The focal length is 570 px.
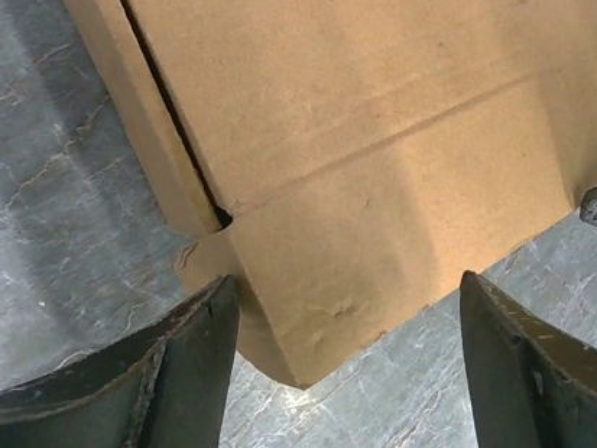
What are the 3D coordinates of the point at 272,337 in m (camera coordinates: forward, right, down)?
(0.152, -0.007, 0.030)

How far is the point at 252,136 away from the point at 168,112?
0.87 inches

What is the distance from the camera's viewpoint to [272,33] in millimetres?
153

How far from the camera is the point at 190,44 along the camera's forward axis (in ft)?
0.480

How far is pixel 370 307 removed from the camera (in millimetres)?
161

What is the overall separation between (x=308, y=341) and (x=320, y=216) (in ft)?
0.112

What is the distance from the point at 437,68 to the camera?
0.171 metres

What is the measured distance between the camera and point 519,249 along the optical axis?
27.0 centimetres

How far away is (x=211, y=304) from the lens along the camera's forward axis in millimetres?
127

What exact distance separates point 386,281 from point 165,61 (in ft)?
0.275

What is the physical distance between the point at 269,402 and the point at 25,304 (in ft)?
0.301

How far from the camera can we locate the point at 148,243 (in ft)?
0.650

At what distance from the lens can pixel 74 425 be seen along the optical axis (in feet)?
0.215

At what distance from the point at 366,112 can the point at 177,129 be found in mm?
53

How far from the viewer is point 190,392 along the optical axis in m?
0.107

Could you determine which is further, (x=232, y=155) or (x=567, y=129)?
(x=567, y=129)

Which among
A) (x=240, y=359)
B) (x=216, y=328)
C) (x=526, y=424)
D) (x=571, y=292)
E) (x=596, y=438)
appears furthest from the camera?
(x=571, y=292)

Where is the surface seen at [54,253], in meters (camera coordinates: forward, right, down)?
(0.187, -0.077, 0.009)

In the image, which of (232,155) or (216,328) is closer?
(216,328)

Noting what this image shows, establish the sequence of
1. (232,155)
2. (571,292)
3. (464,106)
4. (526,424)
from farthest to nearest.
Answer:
(571,292) > (464,106) > (232,155) > (526,424)

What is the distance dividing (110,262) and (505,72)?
145mm

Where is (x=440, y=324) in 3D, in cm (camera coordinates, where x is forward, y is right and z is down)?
(25.1, 6.4, 4.5)

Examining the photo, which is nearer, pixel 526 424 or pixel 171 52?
pixel 526 424
